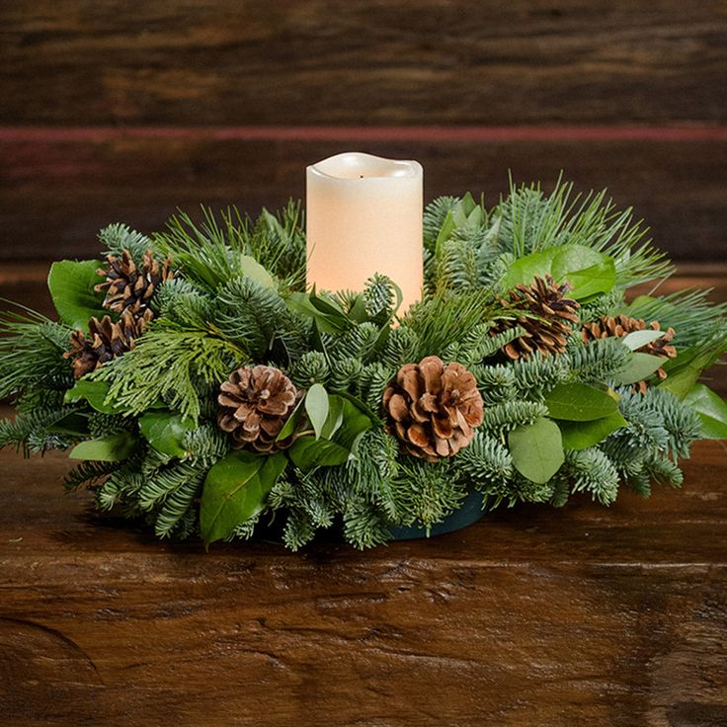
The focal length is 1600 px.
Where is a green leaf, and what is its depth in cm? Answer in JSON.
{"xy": [565, 269], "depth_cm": 108.1}
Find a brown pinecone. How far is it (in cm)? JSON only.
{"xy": [434, 408], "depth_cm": 96.7}
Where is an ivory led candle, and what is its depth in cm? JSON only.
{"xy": [365, 223], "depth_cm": 106.7}
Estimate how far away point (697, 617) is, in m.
1.01
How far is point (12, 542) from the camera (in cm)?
102.5
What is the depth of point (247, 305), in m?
0.97
